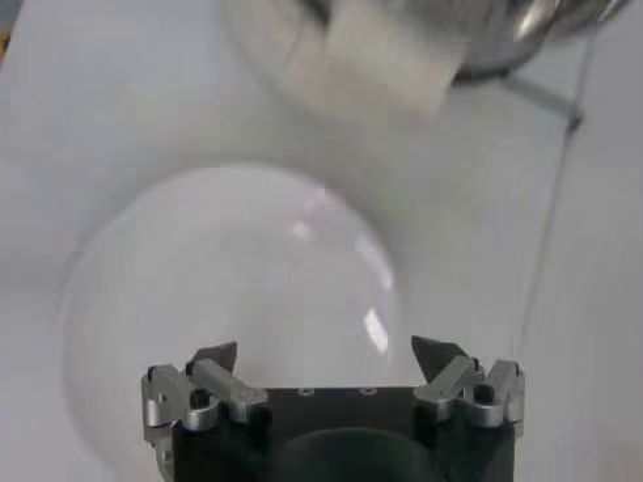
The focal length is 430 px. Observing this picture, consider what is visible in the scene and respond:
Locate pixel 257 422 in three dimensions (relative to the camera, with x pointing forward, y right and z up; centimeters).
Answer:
(14.7, -2.2, -6.3)

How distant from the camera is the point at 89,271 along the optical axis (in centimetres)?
34.7

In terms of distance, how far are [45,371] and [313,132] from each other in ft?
1.06

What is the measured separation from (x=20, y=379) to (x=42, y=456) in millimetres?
69

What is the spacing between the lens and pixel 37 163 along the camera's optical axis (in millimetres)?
350

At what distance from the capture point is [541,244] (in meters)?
0.53

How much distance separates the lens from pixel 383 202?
0.46m

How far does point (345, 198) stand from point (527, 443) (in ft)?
1.15

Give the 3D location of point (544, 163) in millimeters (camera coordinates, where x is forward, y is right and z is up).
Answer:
(537, 272, 95)

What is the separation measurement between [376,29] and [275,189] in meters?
0.19

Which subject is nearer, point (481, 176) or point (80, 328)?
point (80, 328)

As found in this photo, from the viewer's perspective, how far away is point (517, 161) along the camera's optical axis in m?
0.52

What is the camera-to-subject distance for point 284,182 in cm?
39.8

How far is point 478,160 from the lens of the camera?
0.50 meters

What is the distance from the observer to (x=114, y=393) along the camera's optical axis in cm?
36.1

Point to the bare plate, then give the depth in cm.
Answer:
(227, 290), 39.9 cm

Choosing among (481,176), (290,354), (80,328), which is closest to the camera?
(80,328)
